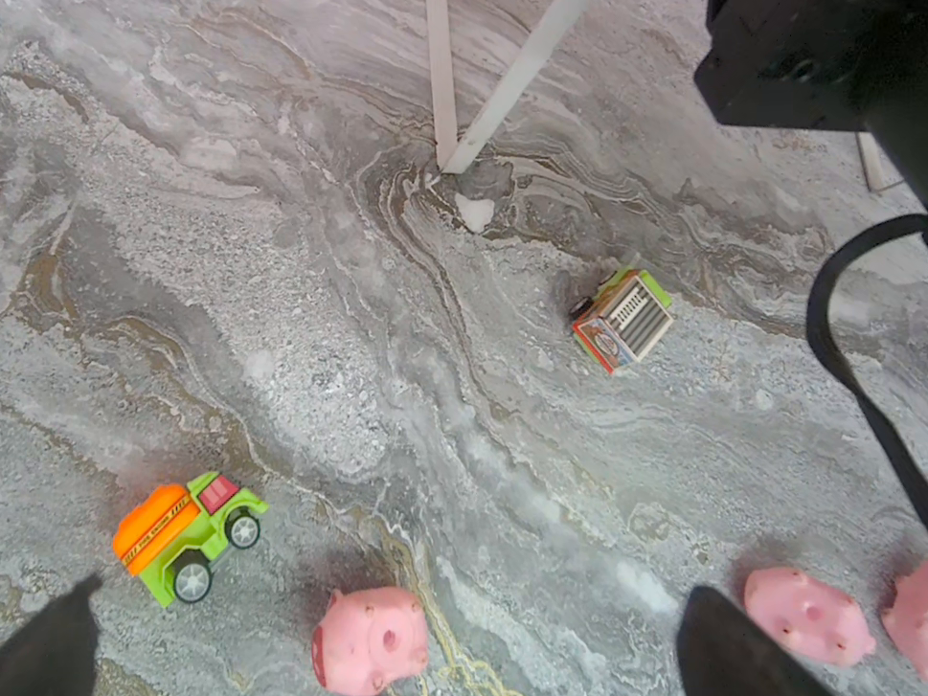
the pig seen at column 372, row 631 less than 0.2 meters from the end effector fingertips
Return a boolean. True
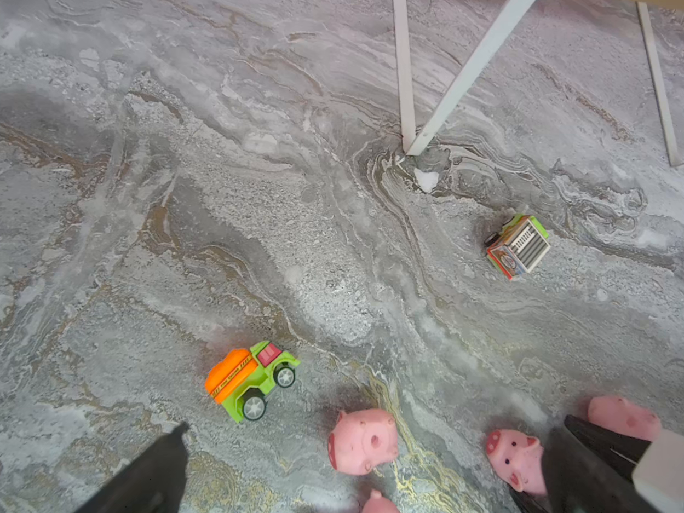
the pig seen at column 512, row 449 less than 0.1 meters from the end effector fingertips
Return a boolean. False
